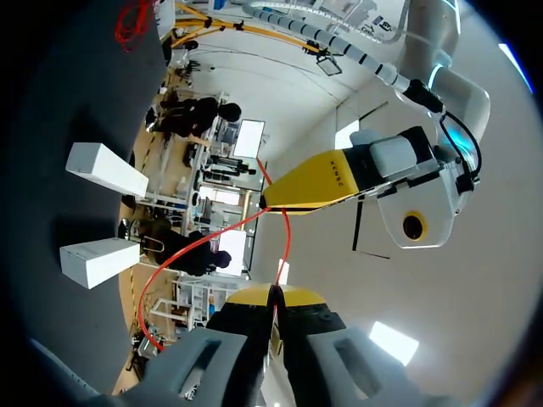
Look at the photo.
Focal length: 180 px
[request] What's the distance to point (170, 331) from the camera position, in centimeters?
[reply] about 312.7 centimeters
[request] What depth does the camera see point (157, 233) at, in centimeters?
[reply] about 143.9 centimeters
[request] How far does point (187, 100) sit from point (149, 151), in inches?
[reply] about 33.3 inches
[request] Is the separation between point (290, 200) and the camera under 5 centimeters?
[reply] nope
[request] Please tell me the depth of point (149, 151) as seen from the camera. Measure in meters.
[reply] about 1.782 meters
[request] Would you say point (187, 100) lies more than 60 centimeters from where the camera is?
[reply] yep
